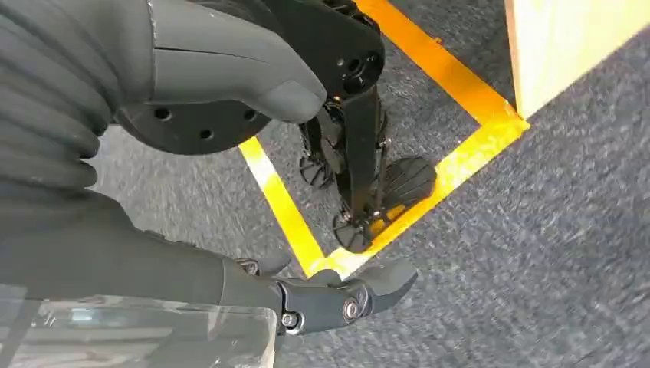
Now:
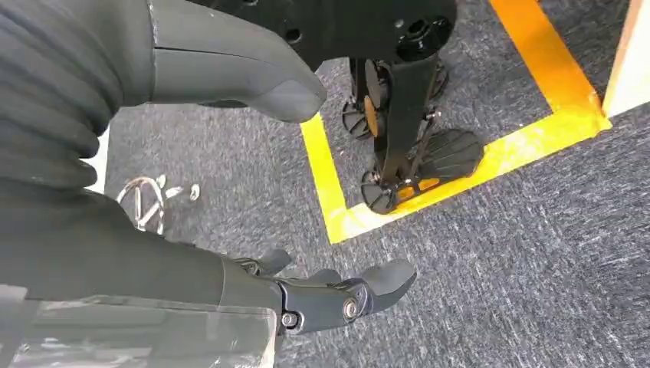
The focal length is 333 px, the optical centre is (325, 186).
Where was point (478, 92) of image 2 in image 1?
[415, 123]
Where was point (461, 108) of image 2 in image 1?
[405, 139]
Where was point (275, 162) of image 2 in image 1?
[244, 230]
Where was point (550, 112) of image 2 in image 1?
[479, 125]
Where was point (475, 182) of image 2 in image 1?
[436, 200]
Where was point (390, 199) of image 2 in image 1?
[364, 236]
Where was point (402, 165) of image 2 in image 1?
[367, 201]
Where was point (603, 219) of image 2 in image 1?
[552, 203]
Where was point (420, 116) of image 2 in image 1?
[373, 146]
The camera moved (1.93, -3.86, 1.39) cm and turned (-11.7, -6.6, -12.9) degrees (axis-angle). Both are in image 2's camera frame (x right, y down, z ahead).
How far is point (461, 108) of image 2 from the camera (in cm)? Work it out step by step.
In image 1: (405, 139)
Lens distortion: small
Without the rotation = (405, 139) rotated by (11.7, 6.6, 12.9) degrees = (469, 90)
Disparity in y = 90 - 108 = -18 px
Pixels from centre = 90 - 186 = -96 px
Depth = (focal length · move down - pixels from centre · move ahead) / disparity = (333 · (-3.86) - (-96) · 1.39) / (-18) = (-1285.38 - (-133.44)) / (-18) = -1151.94 / (-18) = 64.0 cm
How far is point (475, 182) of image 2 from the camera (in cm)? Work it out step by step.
In image 1: (436, 200)
Lens distortion: small
Without the rotation = (436, 200) rotated by (11.7, 6.6, 12.9) degrees = (482, 161)
Disparity in y = 161 - 182 = -21 px
Pixels from centre = 161 - 186 = -25 px
Depth = (focal length · move down - pixels from centre · move ahead) / disparity = (333 · (-3.86) - (-25) · 1.39) / (-21) = (-1285.38 - (-34.75)) / (-21) = -1250.63 / (-21) = 59.6 cm
